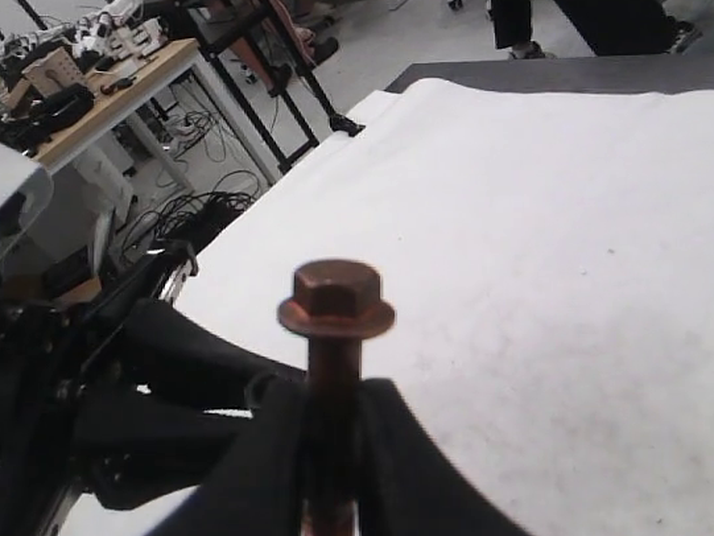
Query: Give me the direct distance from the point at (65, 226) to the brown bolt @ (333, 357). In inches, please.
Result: 116.6 inches
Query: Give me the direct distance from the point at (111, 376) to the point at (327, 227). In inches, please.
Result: 16.7 inches
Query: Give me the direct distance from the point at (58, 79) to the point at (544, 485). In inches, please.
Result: 73.0 inches
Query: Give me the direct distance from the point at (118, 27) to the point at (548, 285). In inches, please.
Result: 71.9 inches
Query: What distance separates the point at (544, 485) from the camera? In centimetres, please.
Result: 35.7 centimetres
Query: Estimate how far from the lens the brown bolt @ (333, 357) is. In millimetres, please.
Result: 107 millimetres
